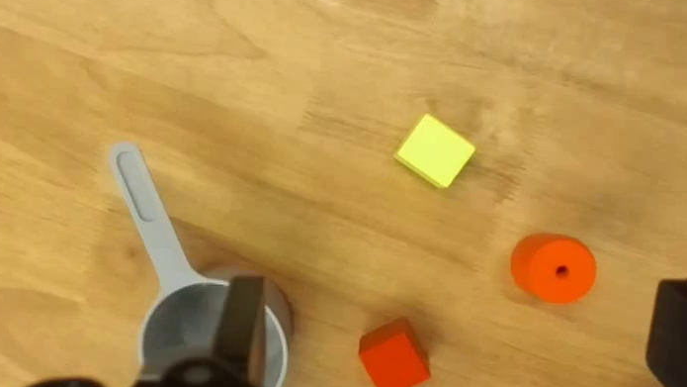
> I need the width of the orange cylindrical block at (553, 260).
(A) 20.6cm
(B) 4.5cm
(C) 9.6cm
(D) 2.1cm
B
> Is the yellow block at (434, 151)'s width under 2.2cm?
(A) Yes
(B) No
B
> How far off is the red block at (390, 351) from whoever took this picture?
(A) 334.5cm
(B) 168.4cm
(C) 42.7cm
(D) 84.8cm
C
